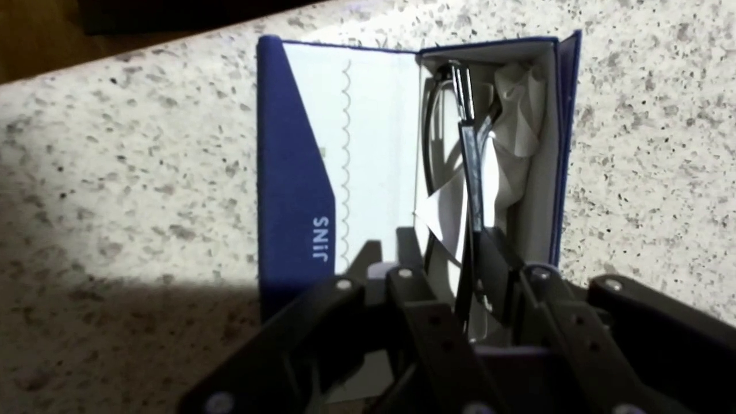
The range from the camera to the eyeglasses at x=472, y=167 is 18.9 cm.
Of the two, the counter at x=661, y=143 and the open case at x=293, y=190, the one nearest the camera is the open case.
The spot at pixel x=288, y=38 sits 18.0 cm from the camera.
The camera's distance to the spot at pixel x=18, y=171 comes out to 16.4 cm.
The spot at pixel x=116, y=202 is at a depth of 17.5 cm.
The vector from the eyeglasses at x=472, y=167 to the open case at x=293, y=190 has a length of 8.1 cm.
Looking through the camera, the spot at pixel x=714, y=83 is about 24.3 cm away.
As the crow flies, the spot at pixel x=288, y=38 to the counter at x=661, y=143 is 21.2 cm.
